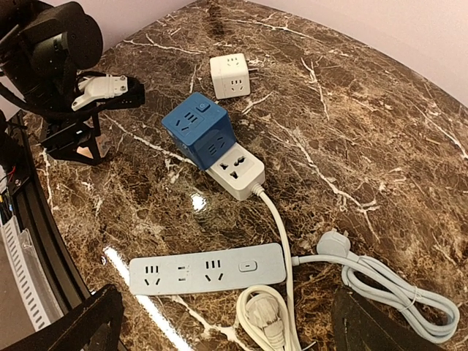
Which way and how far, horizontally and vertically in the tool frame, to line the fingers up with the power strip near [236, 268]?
0.009m to the right, then 0.107m down
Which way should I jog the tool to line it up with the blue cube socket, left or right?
left
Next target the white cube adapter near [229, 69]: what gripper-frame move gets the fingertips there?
0.003m to the right, then 0.079m up, then 0.334m forward
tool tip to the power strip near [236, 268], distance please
0.161m
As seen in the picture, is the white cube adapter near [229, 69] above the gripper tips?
yes
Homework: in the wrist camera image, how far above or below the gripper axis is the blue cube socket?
0.020m up
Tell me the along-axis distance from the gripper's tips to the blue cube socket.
0.199m
